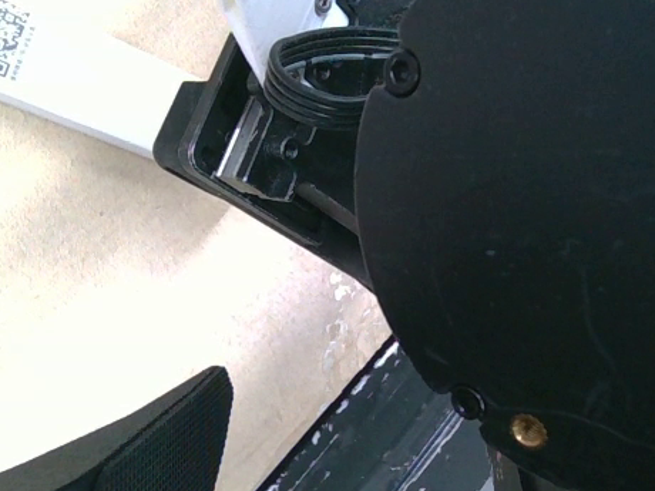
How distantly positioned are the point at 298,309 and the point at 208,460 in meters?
0.18

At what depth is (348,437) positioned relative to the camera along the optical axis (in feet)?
1.03

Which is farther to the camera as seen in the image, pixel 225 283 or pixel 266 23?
pixel 225 283

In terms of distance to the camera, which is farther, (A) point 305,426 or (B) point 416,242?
(A) point 305,426

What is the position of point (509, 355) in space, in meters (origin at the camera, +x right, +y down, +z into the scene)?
(0.019, 0.011, 0.061)

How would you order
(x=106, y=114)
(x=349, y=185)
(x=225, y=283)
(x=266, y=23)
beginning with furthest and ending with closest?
(x=225, y=283) → (x=106, y=114) → (x=349, y=185) → (x=266, y=23)

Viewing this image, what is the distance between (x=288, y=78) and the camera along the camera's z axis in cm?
12.4

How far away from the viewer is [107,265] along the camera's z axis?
0.26m

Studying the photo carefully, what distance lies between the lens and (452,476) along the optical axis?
34.2 centimetres

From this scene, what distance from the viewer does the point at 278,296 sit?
29.7 cm

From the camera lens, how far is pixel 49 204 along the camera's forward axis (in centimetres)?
25.0

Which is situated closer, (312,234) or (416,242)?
(416,242)

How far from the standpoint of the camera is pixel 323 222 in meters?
0.17

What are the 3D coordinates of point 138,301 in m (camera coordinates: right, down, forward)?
(-0.079, 0.024, 0.267)

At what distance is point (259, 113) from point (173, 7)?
160mm

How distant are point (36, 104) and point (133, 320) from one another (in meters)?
0.09

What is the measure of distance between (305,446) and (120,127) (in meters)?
0.17

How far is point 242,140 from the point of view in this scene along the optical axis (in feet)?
0.44

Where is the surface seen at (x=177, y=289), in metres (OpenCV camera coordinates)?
(-0.064, 0.019, 0.274)

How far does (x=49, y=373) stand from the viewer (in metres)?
0.25

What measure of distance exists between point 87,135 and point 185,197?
45 mm

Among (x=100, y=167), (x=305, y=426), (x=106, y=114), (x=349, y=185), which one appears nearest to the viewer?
(x=349, y=185)

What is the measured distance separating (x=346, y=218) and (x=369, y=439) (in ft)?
0.66
